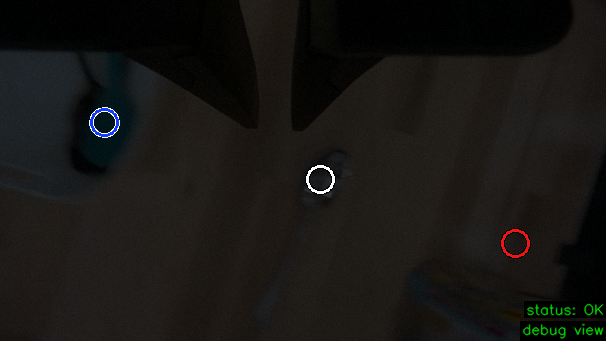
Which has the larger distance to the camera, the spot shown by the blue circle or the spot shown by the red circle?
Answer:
When the spot shown by the blue circle and the spot shown by the red circle are compared by camera distance, the farther is the spot shown by the red circle.
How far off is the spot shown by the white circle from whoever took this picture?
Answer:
In camera coordinates, the spot shown by the white circle has a depth of 0.269m.
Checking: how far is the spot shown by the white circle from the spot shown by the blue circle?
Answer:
The vector from the spot shown by the white circle to the spot shown by the blue circle has a length of 0.182m.
